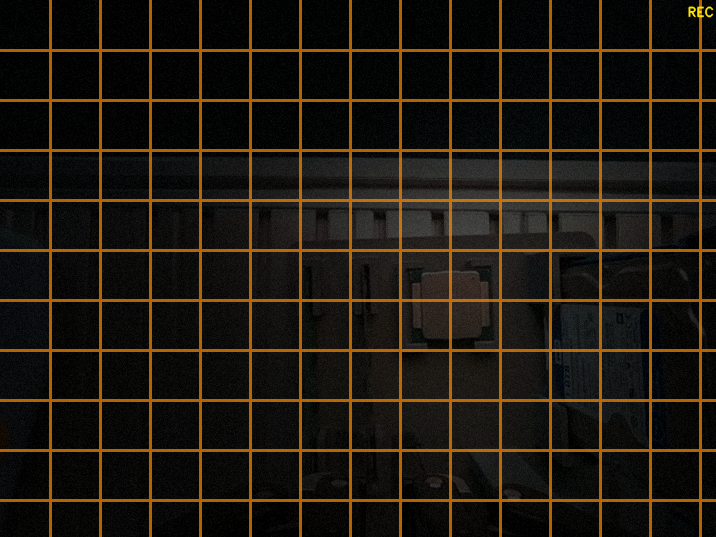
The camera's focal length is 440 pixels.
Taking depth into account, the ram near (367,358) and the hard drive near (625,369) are 0.140 m apart.
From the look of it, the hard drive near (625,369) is 0.199 m from the camera.
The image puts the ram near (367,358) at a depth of 0.276 m.
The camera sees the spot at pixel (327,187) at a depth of 0.309 m.
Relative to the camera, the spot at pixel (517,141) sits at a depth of 1.178 m.
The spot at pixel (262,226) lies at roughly 0.309 m from the camera.
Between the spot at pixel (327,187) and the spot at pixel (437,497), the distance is 0.240 m.
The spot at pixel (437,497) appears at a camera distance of 0.101 m.
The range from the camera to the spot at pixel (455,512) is 0.093 m.
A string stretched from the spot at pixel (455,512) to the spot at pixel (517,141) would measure 1.229 m.
